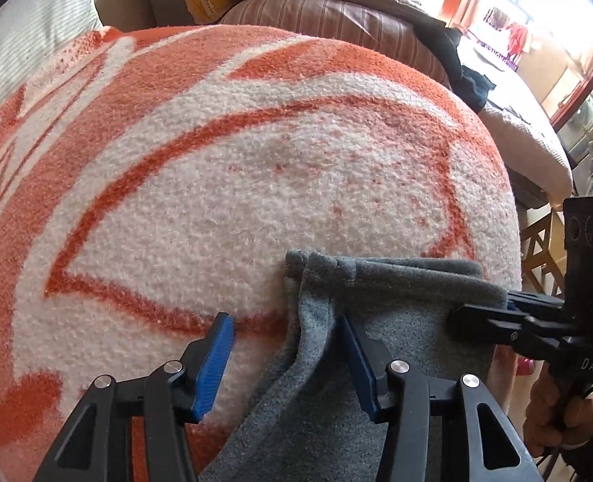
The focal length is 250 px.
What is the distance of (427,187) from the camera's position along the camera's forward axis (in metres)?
0.162

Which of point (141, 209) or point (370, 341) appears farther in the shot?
point (141, 209)

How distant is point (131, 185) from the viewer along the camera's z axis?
0.134 m

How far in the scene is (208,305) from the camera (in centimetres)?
12.0

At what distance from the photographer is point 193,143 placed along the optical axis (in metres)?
0.151

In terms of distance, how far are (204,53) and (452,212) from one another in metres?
0.276

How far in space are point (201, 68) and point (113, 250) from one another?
180mm

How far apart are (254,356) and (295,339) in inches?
0.94

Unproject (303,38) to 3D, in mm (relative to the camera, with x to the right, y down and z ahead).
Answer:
(11, -249, 236)

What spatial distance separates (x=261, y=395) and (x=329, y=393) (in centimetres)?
3.2

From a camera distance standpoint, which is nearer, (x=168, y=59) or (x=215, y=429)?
(x=215, y=429)

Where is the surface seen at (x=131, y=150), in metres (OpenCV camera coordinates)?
(-0.115, -0.065, 0.142)

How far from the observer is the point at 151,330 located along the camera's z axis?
11.1cm

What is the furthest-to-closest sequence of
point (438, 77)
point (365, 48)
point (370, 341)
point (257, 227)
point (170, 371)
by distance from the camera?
point (438, 77) → point (365, 48) → point (257, 227) → point (370, 341) → point (170, 371)

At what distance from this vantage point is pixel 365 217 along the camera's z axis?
5.77 inches

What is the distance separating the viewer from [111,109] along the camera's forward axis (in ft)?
0.512

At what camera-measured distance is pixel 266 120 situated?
168mm
